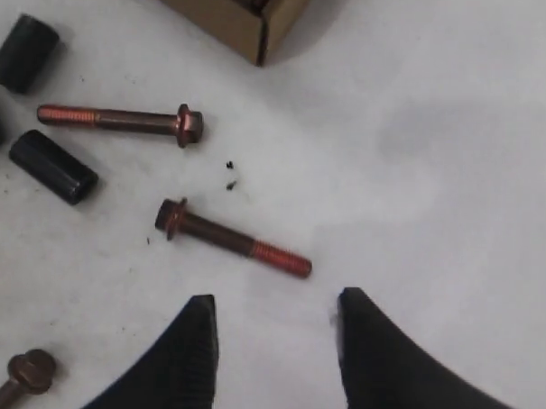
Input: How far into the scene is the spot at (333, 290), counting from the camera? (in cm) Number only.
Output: 19.7
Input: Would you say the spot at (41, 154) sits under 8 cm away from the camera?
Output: No
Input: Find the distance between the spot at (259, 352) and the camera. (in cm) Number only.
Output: 19.4
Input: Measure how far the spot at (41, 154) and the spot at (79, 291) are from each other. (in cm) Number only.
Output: 6.0
